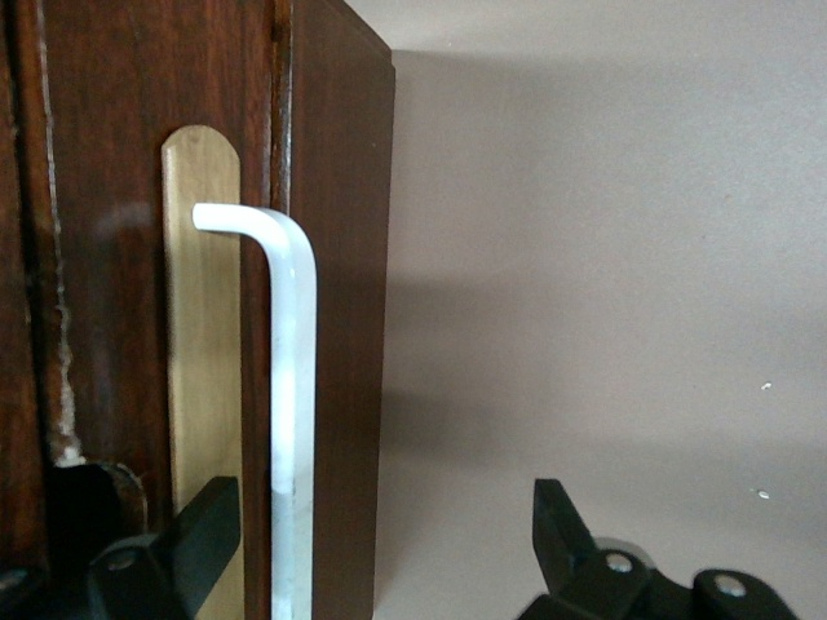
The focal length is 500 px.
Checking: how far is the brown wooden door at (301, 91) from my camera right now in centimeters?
17.8
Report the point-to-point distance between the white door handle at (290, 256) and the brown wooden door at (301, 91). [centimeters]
7.9
